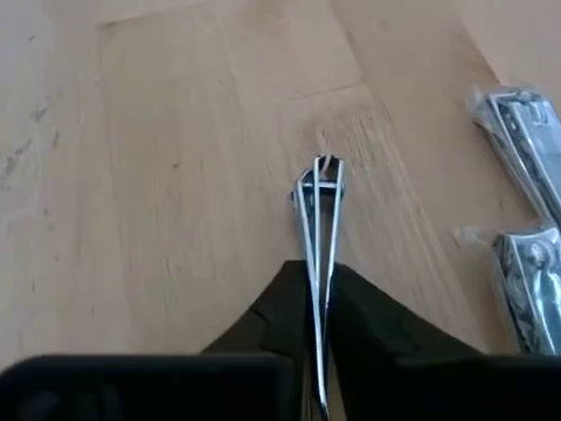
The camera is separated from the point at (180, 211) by 9.0 cm.
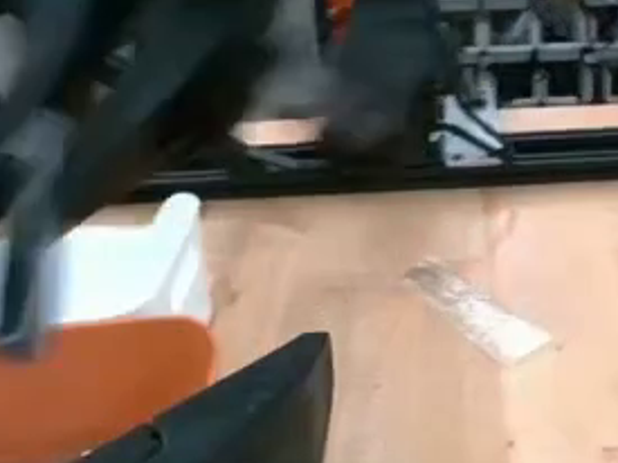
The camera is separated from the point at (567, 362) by 41.6 cm.
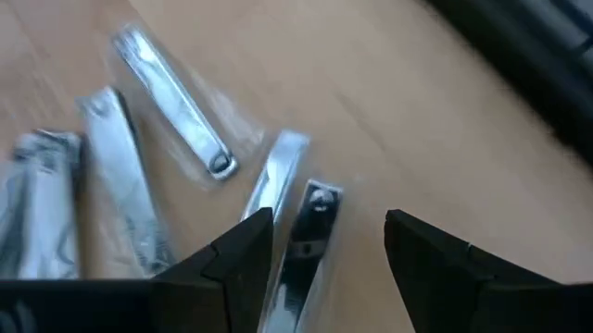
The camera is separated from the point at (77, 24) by 14.7 cm.
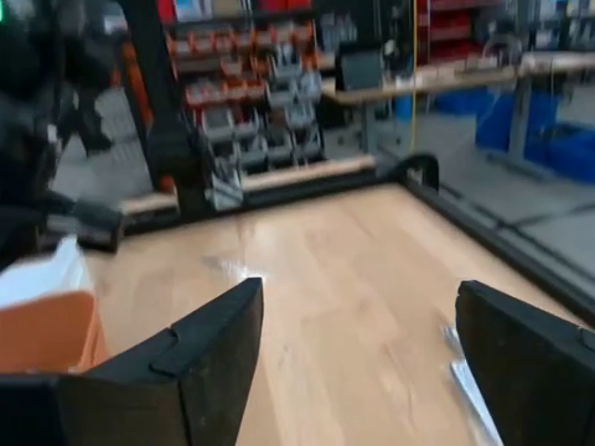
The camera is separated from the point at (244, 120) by 225.5 cm.
